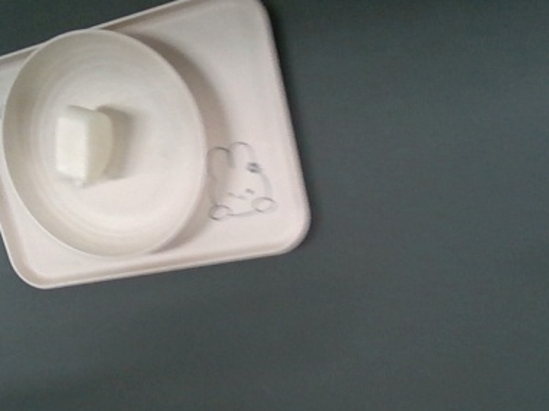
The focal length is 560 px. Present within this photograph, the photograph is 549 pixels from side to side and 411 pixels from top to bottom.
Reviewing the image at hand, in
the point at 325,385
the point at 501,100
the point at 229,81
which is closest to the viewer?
the point at 501,100

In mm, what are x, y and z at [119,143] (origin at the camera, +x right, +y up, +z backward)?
(-137, 54, -494)

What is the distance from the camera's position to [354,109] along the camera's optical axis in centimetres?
45.2

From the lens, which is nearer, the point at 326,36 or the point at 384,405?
the point at 326,36

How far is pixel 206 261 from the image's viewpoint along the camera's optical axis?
50.0 cm

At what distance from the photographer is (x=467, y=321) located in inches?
18.34

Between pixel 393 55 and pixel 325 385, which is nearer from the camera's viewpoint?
pixel 393 55

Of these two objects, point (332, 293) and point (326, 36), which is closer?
point (326, 36)

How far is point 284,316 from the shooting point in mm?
498

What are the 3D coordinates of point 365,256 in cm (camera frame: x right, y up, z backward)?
(7.6, -4.4, -47.2)

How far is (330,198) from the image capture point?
1.539 feet

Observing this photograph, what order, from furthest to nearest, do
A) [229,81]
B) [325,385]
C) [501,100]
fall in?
1. [325,385]
2. [229,81]
3. [501,100]

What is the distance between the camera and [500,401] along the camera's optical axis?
0.473m

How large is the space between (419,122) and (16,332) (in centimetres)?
44.3

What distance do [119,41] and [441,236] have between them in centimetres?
31.2

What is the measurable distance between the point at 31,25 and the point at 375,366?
1.406 ft

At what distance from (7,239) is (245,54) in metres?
0.291

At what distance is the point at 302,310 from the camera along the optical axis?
493mm

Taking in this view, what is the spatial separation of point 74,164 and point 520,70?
1.133ft

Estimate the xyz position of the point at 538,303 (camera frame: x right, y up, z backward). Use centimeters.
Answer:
(21.0, -7.9, -45.2)

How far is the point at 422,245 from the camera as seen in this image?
46.1cm

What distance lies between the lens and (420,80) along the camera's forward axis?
43.8 centimetres

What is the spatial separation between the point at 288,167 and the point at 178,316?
17.8 cm
